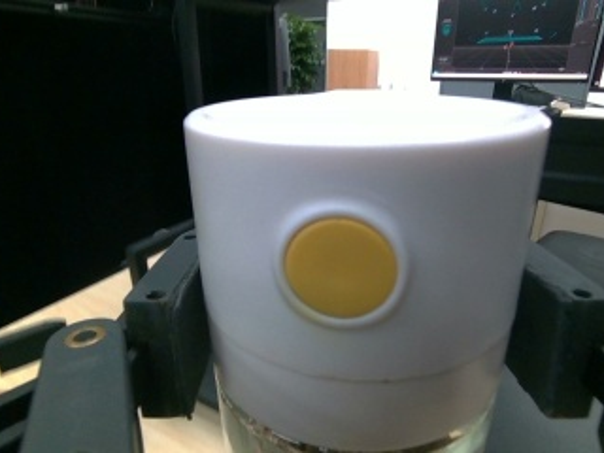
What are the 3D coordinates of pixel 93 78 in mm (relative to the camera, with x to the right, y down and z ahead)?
(-666, -474, 1322)

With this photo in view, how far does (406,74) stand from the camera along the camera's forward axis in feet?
11.556

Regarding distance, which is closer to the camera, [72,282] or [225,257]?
[225,257]

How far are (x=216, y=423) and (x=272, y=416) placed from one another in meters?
0.313

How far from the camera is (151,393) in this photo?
0.074m

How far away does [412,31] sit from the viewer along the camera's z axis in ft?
11.217

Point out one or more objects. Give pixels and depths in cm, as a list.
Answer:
- white lid (355, 170): 5.2 cm

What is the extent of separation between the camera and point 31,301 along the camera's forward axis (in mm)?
1266

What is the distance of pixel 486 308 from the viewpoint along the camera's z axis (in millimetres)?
64

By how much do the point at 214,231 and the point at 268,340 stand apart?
0.019 metres

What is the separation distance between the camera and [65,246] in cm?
133.4

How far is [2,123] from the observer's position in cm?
112.6

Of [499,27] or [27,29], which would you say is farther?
[499,27]

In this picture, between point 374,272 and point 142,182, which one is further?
point 142,182

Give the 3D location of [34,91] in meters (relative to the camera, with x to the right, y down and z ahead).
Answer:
(-0.760, -0.385, 1.180)

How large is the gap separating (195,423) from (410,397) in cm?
33.1

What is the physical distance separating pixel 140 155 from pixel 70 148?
0.864 feet

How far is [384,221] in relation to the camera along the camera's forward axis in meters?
0.054
